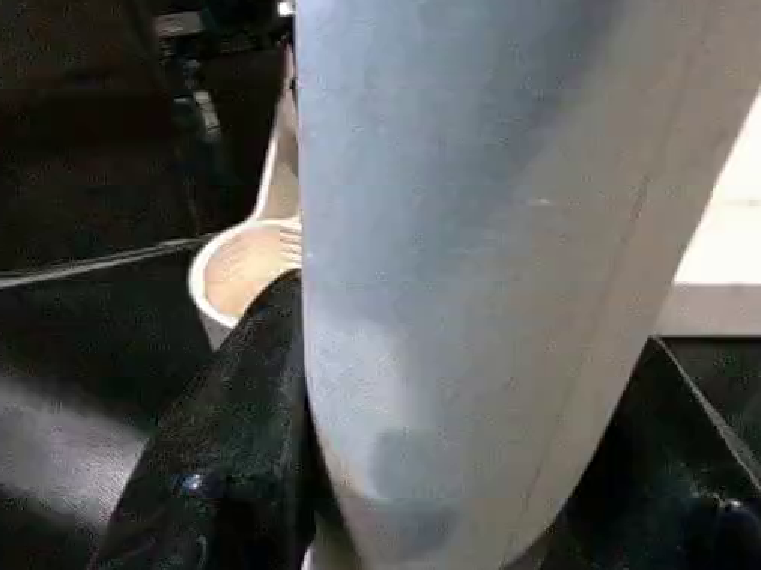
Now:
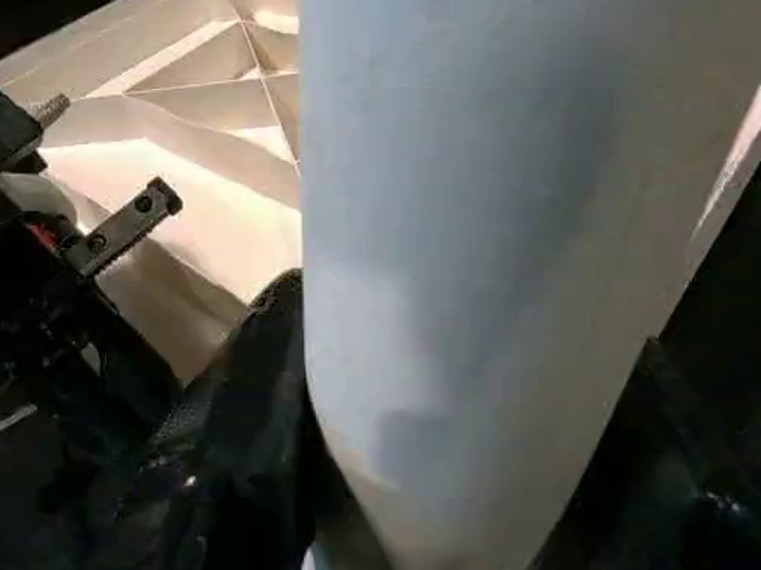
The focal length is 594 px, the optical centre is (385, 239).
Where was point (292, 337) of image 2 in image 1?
on the gripper
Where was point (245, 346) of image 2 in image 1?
on the gripper
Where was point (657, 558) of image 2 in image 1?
on the gripper
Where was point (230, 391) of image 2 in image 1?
on the gripper
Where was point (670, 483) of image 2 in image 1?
on the gripper
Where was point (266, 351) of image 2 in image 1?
on the gripper
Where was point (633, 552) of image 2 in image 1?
on the gripper
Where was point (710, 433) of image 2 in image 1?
on the gripper
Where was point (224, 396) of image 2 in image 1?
on the gripper
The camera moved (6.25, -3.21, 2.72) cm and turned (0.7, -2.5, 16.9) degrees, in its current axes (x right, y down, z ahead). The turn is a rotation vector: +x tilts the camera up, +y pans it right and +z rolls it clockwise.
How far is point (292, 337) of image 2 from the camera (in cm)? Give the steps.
In image 1: it moves with the camera, so can't triangulate
Estimated depth ≈ 7.6 cm
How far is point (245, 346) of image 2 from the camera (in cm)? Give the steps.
In image 1: it moves with the camera, so can't triangulate
Estimated depth ≈ 7.4 cm
